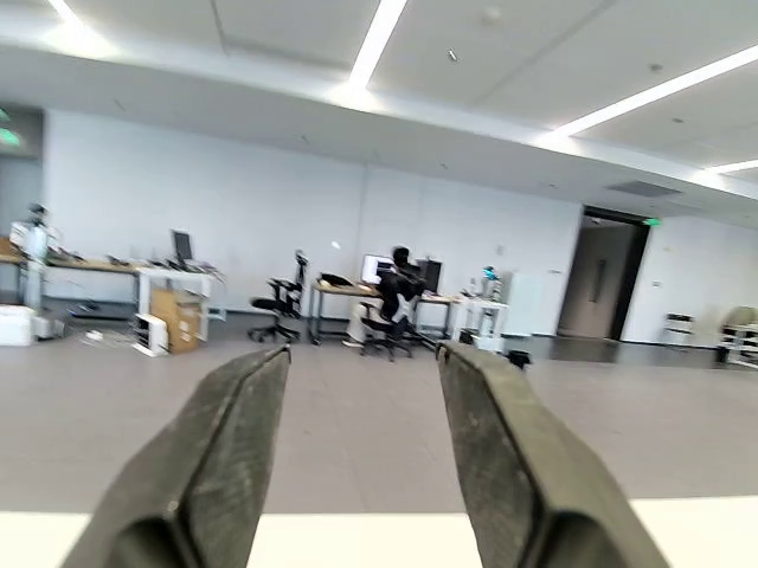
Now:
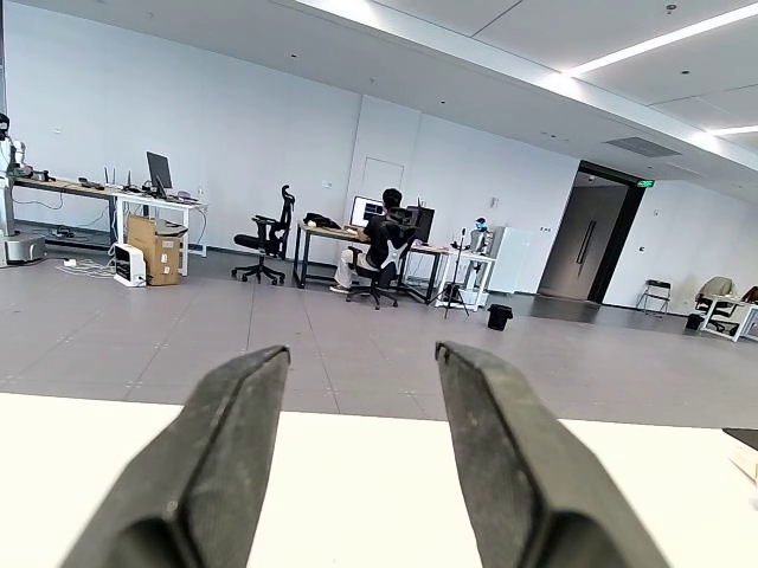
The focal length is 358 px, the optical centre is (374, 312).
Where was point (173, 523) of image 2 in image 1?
on the gripper
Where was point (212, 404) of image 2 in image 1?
on the gripper
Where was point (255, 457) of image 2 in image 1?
on the gripper
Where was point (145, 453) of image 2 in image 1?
on the gripper
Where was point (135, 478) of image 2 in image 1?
on the gripper
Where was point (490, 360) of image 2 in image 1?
on the gripper
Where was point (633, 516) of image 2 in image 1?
on the gripper
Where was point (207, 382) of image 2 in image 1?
on the gripper
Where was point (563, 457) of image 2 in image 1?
on the gripper
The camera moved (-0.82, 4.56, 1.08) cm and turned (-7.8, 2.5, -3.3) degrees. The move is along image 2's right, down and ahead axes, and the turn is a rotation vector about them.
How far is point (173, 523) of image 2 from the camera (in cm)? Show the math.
Match in image 1: it moves with the camera, so can't triangulate
Depth by eye ~ 5.4 cm
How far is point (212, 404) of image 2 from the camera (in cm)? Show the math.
Match in image 1: it moves with the camera, so can't triangulate
Depth by eye ~ 6.8 cm
